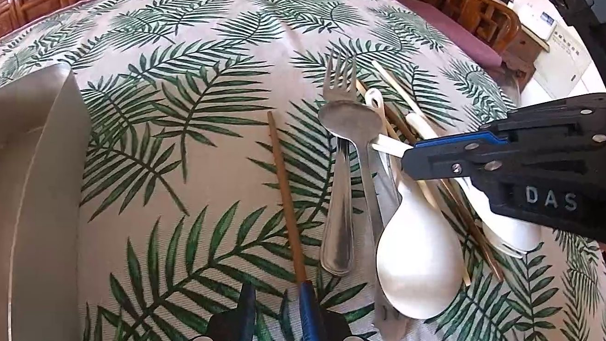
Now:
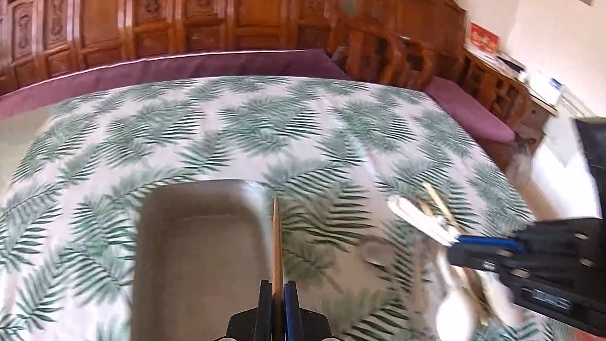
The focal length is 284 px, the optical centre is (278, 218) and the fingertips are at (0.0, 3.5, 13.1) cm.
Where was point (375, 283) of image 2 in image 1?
[256, 196]
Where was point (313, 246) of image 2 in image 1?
[157, 142]
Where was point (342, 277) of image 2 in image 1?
[189, 185]
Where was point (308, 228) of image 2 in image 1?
[159, 117]
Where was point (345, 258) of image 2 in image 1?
[206, 156]
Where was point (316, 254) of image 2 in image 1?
[159, 152]
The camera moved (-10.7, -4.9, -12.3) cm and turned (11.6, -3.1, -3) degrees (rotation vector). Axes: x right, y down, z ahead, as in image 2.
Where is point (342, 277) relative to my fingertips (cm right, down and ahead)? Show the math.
Match in image 1: (189, 185)
Lens distortion: small
Corrected for the turn = (189, 185) rotated by (-11.6, 3.1, 3) degrees = (206, 239)
Shift in x = 206 - 342 = -136 px
Pixels from centre = 206 - 278 = -72 px
Depth = (focal length · move right - pixels from centre · move ahead) / shift = (284 · (-10.7) - (-72) · (-12.3)) / (-136) = (-3038.8 - 885.6) / (-136) = -3924.4 / (-136) = 28.9 cm
Right of the camera ≈ 6.8 cm
Down from the camera ≈ 6.1 cm
Offset = (right, down, depth) - fingertips = (6.8, 6.1, 28.9) - (0.0, 3.5, 13.1) = (6.8, 2.6, 15.8) cm
Would closing now pinch that exact spot? no
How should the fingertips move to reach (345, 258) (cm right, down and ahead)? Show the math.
Match in image 1: (206, 156)
Lens distortion: small
Corrected for the turn = (206, 156) rotated by (-11.6, 3.1, 3) degrees = (225, 212)
Shift in x = 225 - 345 = -120 px
Pixels from centre = 225 - 278 = -53 px
Depth = (focal length · move right - pixels from centre · move ahead) / shift = (284 · (-10.7) - (-53) · (-12.3)) / (-120) = (-3038.8 - 651.9) / (-120) = -3690.7 / (-120) = 30.8 cm
Right of the camera ≈ 7.5 cm
Down from the camera ≈ 4.4 cm
Offset = (right, down, depth) - fingertips = (7.5, 4.4, 30.8) - (0.0, 3.5, 13.1) = (7.5, 0.9, 17.7) cm
Would closing now pinch that exact spot? no
